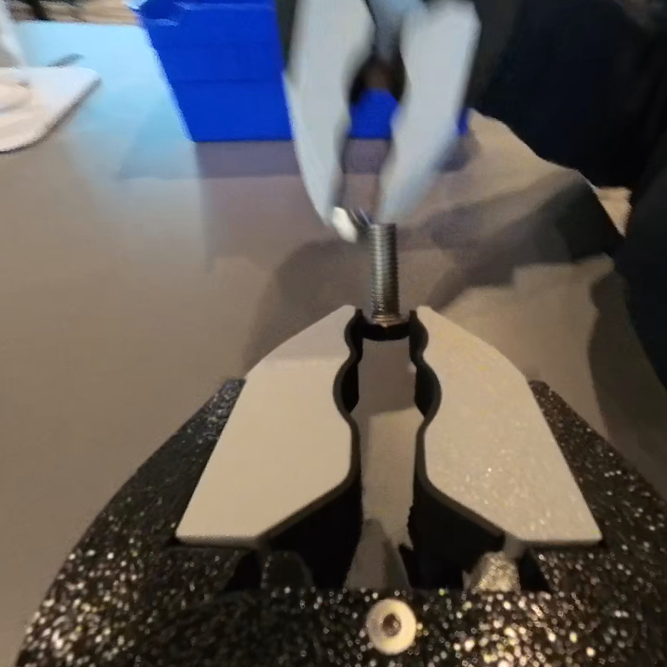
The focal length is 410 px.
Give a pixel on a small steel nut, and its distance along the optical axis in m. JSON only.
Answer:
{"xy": [345, 223], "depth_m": 0.177}

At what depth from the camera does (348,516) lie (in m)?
0.072

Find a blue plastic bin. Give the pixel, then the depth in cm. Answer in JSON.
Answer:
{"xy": [225, 63], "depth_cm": 35.2}

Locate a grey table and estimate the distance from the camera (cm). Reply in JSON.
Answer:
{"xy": [56, 301], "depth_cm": 26.6}

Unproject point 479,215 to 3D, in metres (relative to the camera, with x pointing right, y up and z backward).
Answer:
(0.116, 0.092, -0.309)

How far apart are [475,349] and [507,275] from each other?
0.183 meters

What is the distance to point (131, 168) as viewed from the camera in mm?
379

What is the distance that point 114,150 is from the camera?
40.3cm

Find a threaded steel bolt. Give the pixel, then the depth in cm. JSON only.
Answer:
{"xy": [383, 270], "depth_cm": 12.9}

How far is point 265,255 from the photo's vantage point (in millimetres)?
287

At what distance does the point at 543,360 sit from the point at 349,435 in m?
0.172

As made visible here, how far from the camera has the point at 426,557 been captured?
152mm

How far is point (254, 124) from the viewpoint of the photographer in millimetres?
395

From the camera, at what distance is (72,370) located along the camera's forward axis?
0.228 metres

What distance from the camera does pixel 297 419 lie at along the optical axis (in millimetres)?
85

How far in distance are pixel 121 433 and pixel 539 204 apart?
1.069ft

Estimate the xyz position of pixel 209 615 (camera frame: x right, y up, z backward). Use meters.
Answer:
(-0.015, -0.035, -0.052)

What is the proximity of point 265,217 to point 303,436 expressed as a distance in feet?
0.867
